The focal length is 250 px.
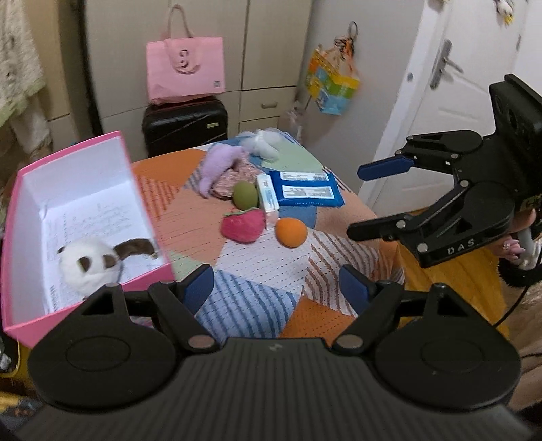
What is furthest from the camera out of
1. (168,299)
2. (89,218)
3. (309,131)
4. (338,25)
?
(309,131)

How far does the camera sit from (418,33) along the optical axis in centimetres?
58.1

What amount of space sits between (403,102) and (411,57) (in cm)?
18.3

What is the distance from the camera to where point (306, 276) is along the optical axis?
1.108 feet

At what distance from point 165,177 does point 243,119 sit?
3.096 ft

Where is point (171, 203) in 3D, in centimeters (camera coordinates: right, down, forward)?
(-17.0, -1.0, 39.8)

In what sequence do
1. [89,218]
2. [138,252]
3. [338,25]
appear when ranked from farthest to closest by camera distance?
[338,25] → [89,218] → [138,252]

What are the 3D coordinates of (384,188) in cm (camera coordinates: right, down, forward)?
(53.7, -10.2, 114.3)

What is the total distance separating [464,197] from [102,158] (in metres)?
0.48

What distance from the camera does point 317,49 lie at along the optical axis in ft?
3.09

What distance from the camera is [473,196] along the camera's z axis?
126mm

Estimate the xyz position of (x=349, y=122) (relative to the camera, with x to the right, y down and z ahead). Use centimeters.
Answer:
(33.1, -38.1, 102.9)

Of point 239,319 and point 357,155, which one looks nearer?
point 239,319

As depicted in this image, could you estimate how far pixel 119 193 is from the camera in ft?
1.28

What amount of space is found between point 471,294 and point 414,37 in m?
1.32

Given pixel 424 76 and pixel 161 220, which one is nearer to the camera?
pixel 161 220

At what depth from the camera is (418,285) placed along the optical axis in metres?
1.07

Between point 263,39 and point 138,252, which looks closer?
point 138,252

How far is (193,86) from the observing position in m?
0.88

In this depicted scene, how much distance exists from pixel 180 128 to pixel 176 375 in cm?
98.7

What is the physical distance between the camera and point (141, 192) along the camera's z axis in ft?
1.32

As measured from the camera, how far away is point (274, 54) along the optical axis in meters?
1.09

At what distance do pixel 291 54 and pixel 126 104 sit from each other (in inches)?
33.04
